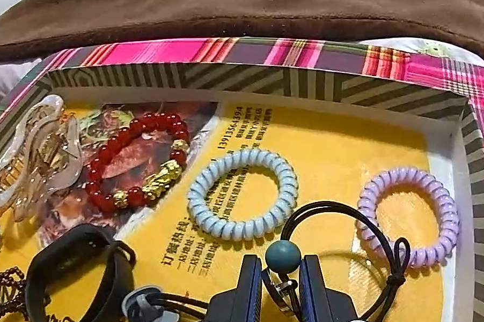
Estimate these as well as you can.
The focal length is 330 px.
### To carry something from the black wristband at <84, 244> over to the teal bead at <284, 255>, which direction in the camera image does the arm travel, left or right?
right

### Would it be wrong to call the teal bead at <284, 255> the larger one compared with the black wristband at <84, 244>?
yes

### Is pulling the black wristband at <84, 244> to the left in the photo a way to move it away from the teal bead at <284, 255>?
yes

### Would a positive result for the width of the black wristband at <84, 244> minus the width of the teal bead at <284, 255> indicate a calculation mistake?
no

